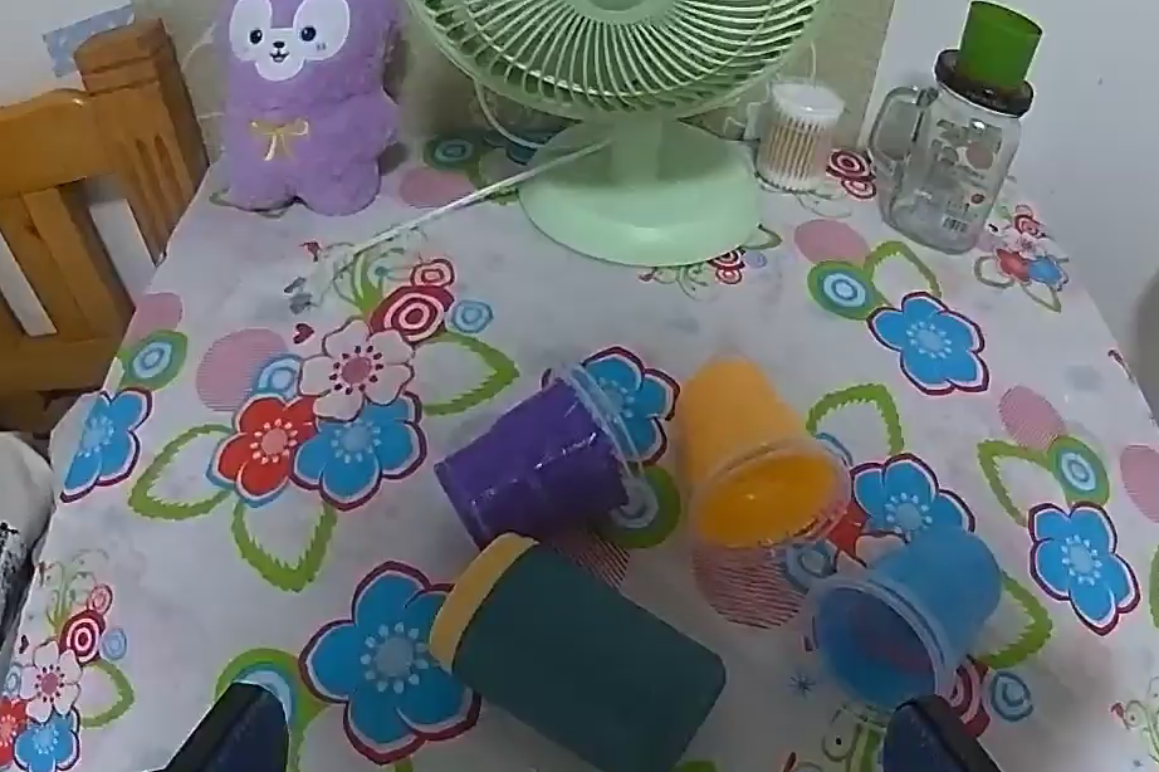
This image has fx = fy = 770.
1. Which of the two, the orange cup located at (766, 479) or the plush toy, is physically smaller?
The orange cup
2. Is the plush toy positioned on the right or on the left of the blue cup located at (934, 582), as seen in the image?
Left
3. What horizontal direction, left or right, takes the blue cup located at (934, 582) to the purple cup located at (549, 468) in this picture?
Left
